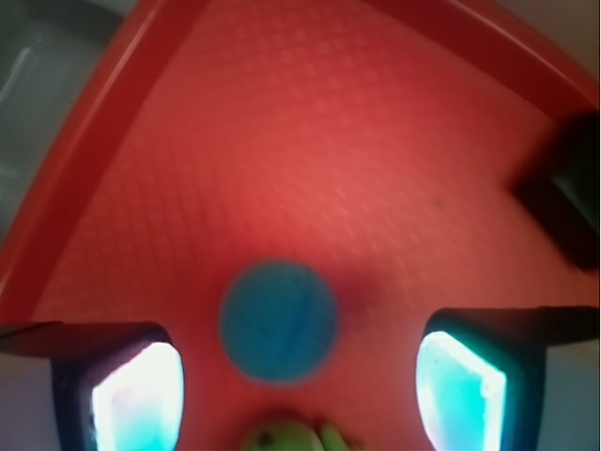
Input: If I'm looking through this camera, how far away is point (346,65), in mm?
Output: 135
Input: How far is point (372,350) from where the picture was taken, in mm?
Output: 132
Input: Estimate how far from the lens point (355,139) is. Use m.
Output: 0.134
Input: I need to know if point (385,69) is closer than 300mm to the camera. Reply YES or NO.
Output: YES
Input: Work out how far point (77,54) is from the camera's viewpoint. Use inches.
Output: 6.0
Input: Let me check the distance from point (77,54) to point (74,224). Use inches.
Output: 3.6
